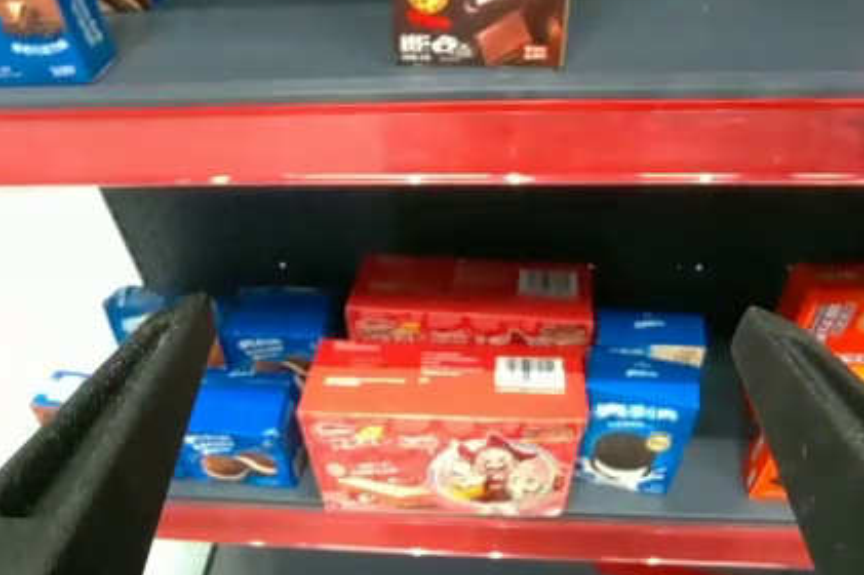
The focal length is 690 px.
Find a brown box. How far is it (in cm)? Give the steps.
Pixel: (464, 23)
Endpoints: (395, 25), (565, 25)
Size in pixels = 565 - 395 = 170 px
Physical size: about 8.6 cm
Distance = focal length * physical size / size in pixels = 690 * 8.6 / 170 = 34.9 cm
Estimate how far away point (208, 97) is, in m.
0.357
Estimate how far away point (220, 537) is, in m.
0.713
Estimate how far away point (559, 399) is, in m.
0.555
